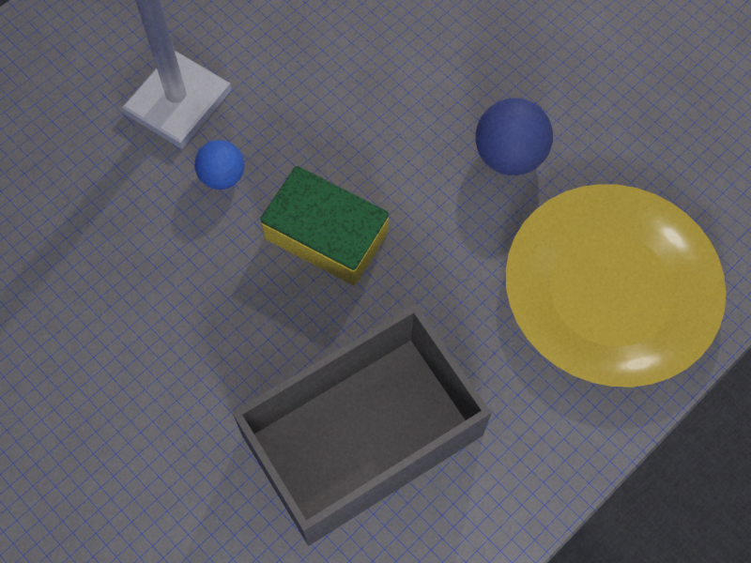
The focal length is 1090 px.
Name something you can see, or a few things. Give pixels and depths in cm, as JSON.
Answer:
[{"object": "ball", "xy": [513, 136], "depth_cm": 91.3}, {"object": "plate", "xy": [615, 285], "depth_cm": 92.5}]

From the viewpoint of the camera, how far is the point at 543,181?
3.172 ft

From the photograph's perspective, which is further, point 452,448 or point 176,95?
point 176,95

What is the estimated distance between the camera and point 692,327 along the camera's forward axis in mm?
901

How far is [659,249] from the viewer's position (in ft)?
3.07

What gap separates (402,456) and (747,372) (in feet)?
3.38

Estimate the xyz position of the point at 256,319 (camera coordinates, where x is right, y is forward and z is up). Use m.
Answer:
(-0.099, 0.915, -0.032)

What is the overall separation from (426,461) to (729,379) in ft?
3.39

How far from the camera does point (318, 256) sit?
909mm

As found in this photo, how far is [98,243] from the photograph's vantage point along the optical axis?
3.087 feet

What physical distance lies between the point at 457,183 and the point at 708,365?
10.35 inches

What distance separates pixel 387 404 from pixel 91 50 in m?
0.44

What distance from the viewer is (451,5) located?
1.04 m

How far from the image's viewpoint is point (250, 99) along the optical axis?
997 mm

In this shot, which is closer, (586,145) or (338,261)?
(338,261)

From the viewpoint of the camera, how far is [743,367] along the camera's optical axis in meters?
1.73

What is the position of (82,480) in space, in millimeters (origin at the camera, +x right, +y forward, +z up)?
(-231, 862, -157)

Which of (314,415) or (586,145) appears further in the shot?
(586,145)
